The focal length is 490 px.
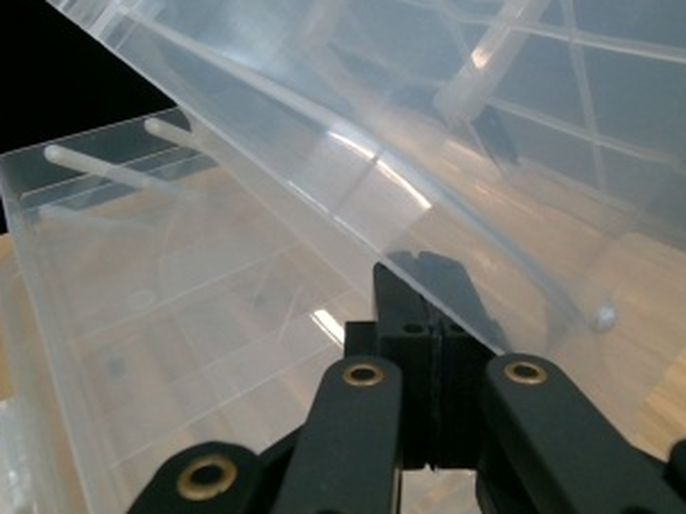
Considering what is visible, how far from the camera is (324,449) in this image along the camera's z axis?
0.056 m

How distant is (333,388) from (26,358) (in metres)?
0.263

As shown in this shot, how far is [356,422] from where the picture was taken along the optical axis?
0.200ft

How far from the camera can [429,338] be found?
7.9cm

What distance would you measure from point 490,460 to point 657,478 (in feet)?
0.081

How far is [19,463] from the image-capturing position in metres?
0.212

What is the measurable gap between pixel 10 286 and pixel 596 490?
356 millimetres

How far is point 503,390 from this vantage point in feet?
0.211

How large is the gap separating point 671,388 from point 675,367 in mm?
21

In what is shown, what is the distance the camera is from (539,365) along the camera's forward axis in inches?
2.74

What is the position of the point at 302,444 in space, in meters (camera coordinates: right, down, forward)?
(-0.005, 0.022, 0.057)

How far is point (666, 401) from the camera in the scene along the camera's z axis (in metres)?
0.322

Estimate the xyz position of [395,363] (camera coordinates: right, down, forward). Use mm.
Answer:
(9, 17, 80)

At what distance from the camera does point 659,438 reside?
0.987 feet

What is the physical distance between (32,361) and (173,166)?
359 millimetres

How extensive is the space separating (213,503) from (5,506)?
0.239m

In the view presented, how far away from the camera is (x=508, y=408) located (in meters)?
0.061

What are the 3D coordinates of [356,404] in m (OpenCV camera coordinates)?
(0.002, 0.019, 0.064)
